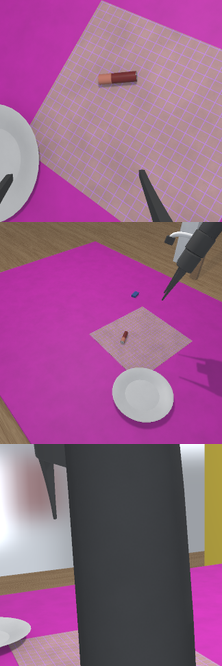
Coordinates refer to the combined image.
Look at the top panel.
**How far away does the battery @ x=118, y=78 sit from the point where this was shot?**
I'd say 40.3 cm.

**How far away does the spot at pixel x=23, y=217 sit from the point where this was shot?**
I'd say 43.6 cm.

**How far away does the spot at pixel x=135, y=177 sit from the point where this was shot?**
I'd say 40.0 cm.

